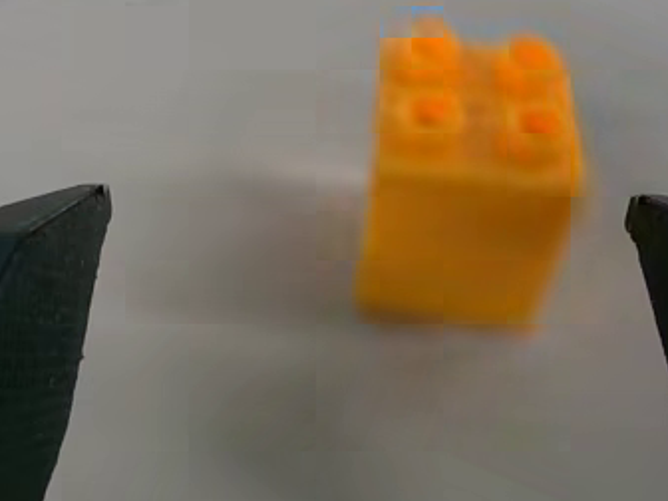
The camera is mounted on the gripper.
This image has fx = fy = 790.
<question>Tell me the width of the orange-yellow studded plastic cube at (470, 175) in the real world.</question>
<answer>3.2 centimeters.</answer>
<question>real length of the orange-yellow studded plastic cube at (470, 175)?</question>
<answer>4.9 centimeters.</answer>
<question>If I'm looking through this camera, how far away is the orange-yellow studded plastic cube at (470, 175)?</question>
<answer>11.7 centimeters.</answer>
